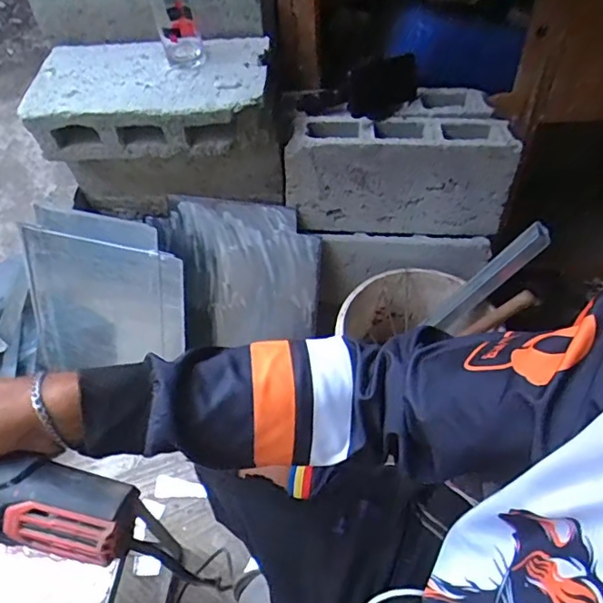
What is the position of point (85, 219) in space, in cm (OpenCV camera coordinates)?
(-41.9, -16.0, 101.2)

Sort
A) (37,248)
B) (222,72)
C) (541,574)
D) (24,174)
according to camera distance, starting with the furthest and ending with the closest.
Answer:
(24,174) > (37,248) > (222,72) > (541,574)

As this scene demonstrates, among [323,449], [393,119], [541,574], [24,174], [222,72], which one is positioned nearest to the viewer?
[541,574]

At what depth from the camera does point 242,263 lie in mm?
1085

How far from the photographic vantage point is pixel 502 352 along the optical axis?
319mm

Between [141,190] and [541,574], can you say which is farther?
[141,190]

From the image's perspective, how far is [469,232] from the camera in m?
1.040

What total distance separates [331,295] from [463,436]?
33.46 inches

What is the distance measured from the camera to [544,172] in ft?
4.230

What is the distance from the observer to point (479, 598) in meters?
0.366

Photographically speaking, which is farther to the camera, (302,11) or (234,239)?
(234,239)

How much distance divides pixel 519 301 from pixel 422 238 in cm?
24.1

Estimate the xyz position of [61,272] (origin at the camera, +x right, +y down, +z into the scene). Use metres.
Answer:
(-0.511, -0.061, 1.108)

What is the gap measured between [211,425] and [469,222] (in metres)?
0.804

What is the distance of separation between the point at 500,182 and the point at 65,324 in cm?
95.6

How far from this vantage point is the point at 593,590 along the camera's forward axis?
0.236 m

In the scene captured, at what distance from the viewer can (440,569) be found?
0.436 meters

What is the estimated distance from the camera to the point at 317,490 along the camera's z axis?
1.762 ft

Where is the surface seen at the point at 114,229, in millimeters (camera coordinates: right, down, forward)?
(-362, -140, 1009)

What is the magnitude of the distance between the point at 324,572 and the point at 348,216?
67.9cm

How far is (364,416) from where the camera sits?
1.256 feet

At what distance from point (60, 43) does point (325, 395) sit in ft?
2.929

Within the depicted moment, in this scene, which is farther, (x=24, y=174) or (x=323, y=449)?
(x=24, y=174)
